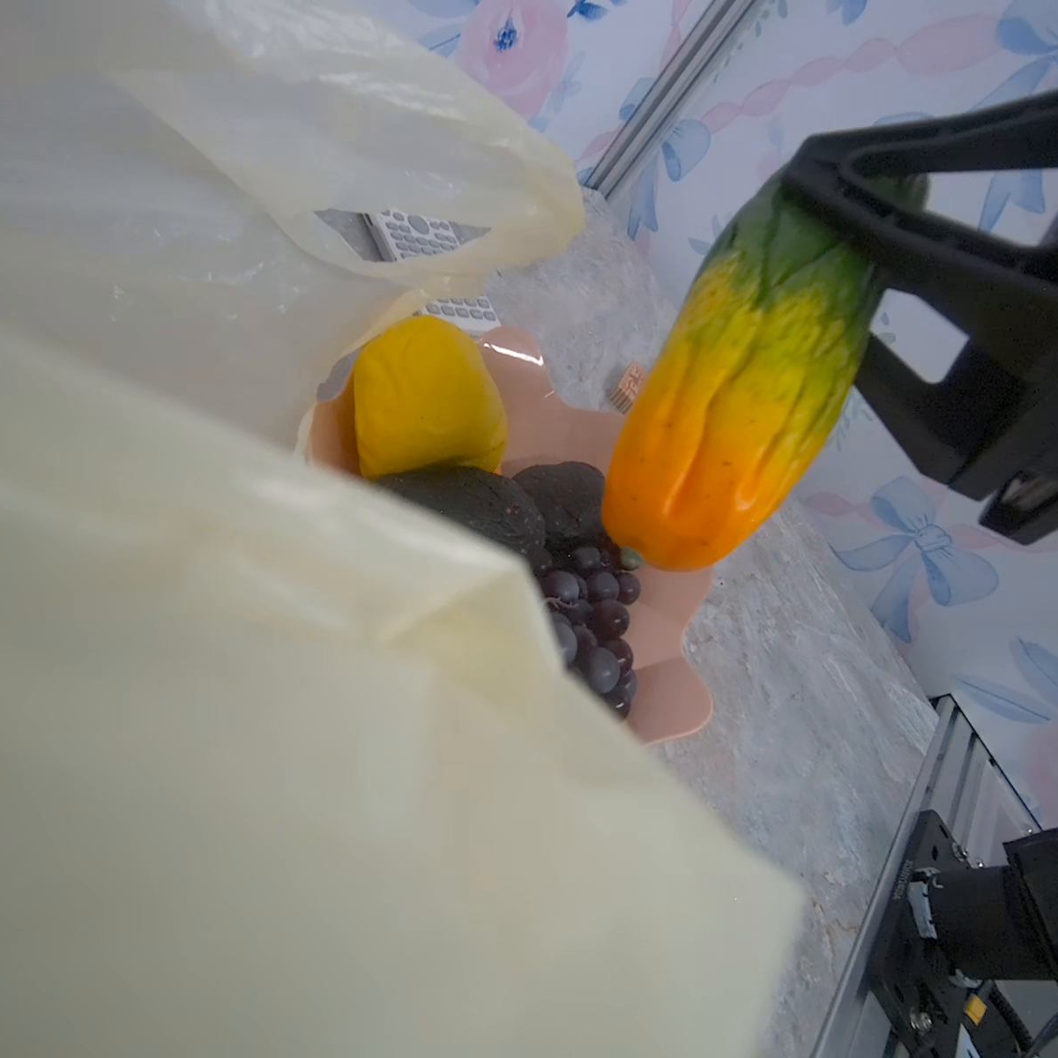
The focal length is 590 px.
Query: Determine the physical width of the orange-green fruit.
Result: 0.044 meters
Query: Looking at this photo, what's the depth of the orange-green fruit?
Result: 0.132 meters
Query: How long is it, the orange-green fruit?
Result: 0.090 meters
